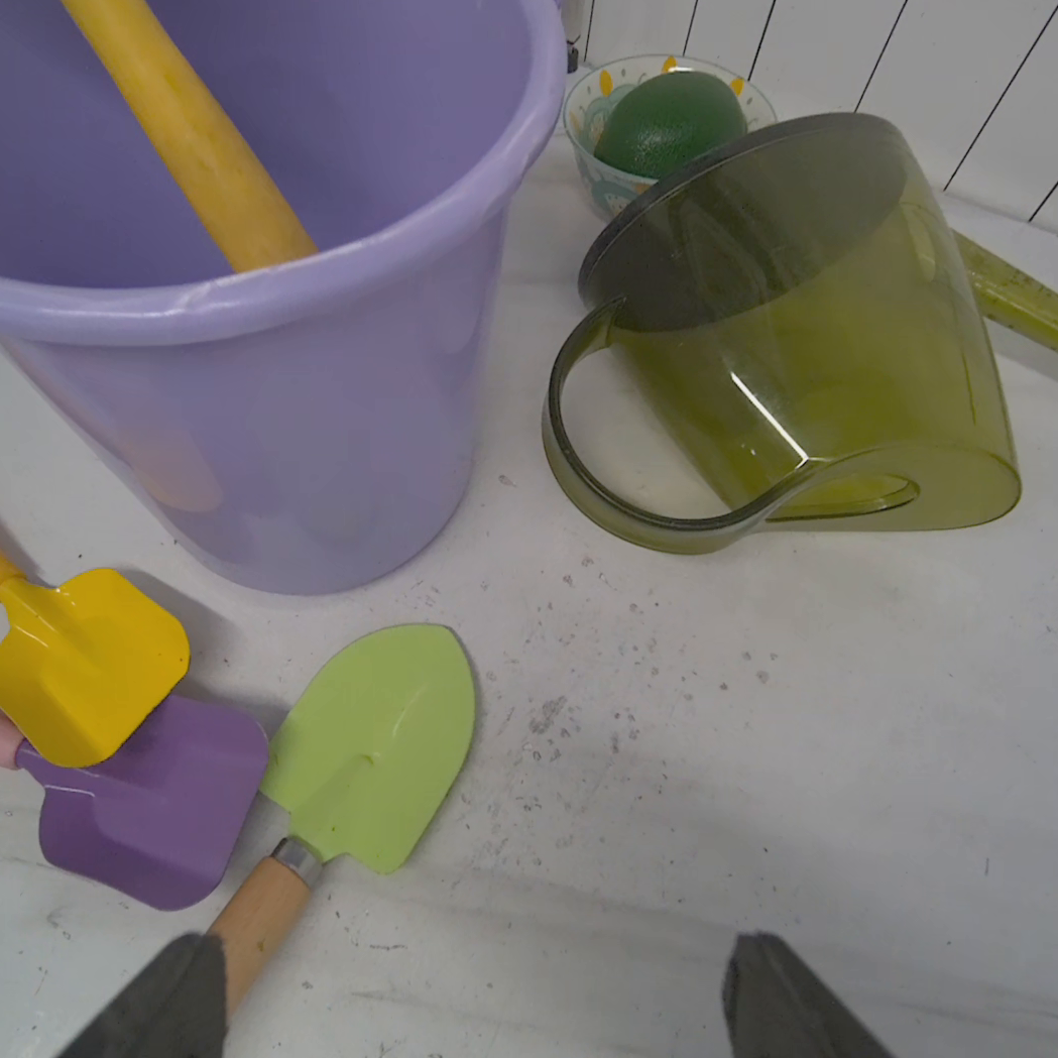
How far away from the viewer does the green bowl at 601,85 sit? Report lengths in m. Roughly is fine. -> Around 0.42 meters.
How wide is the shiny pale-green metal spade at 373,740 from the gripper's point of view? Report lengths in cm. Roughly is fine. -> 7 centimeters
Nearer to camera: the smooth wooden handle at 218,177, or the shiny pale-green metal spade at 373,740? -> Going with the smooth wooden handle.
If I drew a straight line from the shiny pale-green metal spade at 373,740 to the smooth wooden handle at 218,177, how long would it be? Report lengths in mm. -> Around 194 millimeters, point to point.
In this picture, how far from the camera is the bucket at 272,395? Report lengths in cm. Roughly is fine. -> Estimated at 18 centimeters.
